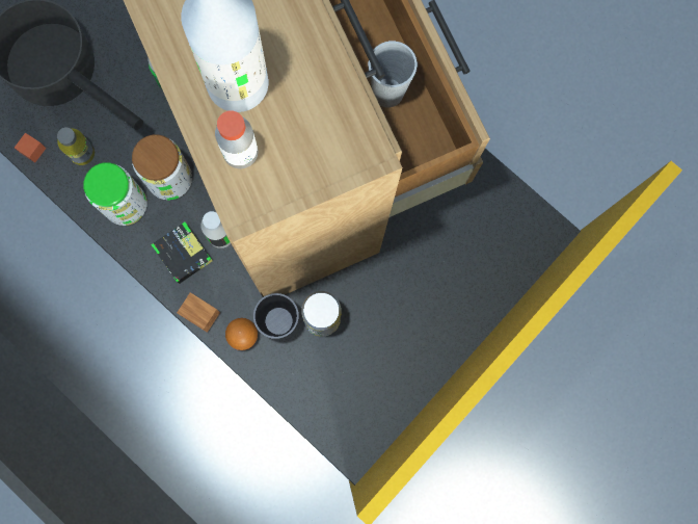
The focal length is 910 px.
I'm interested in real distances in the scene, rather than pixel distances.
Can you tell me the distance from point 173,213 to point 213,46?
2.546 ft

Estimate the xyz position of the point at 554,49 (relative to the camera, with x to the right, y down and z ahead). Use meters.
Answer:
(0.544, -0.564, 2.411)

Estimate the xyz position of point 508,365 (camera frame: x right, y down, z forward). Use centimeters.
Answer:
(20.9, 13.5, 118.9)

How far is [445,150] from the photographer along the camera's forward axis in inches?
54.40

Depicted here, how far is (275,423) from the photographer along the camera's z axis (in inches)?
87.88

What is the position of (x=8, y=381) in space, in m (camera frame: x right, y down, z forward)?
(-0.718, 0.251, 1.912)

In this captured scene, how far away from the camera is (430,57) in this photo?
4.287 ft

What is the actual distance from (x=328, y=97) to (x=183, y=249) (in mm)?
604

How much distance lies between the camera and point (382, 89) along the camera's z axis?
1.302m

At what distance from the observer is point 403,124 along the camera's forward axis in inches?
54.64

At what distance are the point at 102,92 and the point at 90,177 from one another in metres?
0.170

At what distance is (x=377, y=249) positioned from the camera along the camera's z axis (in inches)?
63.09

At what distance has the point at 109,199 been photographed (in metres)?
1.508

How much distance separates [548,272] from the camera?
154.7cm

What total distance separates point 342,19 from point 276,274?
0.411 metres

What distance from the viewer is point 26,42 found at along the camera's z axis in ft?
5.594

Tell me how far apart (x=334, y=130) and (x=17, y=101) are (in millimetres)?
853

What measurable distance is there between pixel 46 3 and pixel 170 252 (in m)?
0.502
